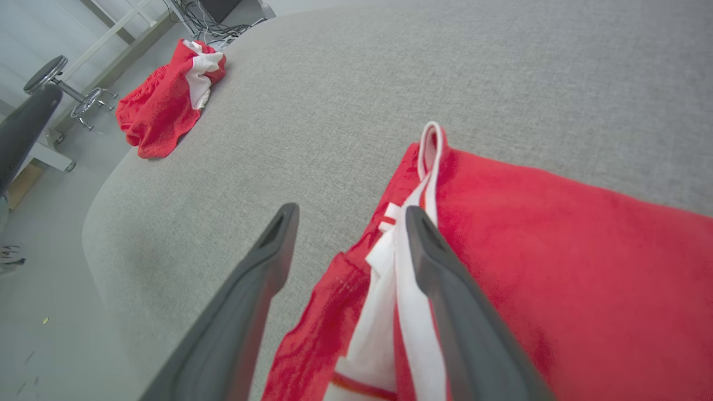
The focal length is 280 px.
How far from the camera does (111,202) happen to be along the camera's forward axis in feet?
1.128

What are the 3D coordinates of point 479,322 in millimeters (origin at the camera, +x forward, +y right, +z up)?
(63, 29, -29)

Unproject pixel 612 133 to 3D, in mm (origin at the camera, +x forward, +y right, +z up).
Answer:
(140, 137, 34)

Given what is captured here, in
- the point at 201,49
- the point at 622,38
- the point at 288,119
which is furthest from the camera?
the point at 201,49

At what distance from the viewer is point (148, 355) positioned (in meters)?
0.205

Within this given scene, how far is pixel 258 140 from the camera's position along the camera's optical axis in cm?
26.1

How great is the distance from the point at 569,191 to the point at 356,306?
10.8 centimetres

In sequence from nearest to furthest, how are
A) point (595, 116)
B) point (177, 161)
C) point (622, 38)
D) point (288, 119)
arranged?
point (595, 116) < point (622, 38) < point (288, 119) < point (177, 161)

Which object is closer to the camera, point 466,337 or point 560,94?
point 466,337

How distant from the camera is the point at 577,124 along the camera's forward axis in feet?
0.491

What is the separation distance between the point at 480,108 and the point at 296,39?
29.2 centimetres

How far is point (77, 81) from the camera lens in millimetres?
2063

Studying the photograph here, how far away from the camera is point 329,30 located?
342 millimetres

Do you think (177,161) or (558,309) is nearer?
(558,309)

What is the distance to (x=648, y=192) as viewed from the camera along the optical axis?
0.393ft

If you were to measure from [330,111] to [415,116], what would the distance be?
0.262ft

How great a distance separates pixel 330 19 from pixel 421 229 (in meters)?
0.378

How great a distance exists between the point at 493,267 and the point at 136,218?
0.355m

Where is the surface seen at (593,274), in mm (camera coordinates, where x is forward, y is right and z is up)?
(94, 85, -27)

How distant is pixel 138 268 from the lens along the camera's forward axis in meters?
0.256

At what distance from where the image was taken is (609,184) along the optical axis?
0.420 feet

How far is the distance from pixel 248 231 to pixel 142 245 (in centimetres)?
14.7

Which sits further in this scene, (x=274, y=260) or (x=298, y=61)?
(x=298, y=61)
